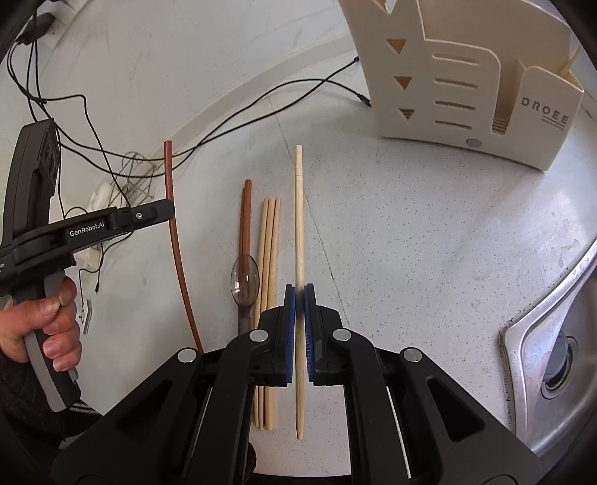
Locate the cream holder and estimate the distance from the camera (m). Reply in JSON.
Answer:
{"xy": [462, 85], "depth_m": 0.115}

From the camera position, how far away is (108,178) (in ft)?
1.348

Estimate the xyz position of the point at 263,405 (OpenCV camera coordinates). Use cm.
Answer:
(-3.0, 15.6, 16.9)

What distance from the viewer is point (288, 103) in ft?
1.046

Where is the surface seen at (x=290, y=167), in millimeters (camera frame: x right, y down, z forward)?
(-8, -81, 262)

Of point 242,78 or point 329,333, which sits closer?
point 329,333

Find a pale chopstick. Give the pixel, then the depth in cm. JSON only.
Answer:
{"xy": [299, 209], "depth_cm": 14.0}

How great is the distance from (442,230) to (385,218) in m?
0.053

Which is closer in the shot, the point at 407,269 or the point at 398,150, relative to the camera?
the point at 407,269

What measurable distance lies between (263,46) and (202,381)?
0.452 meters

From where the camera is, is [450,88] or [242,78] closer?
[450,88]

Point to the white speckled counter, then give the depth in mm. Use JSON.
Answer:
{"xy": [429, 243], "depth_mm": 169}

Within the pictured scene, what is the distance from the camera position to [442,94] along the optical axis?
0.439 ft

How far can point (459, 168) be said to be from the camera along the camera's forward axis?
0.176 meters

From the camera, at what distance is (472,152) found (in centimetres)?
17.3

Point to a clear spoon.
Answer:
(245, 284)

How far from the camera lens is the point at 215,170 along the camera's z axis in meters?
0.326

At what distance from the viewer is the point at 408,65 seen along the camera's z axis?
0.125 m

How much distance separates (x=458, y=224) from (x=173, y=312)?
13.09 inches

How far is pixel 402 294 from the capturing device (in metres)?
0.165

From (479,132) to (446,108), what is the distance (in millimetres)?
42
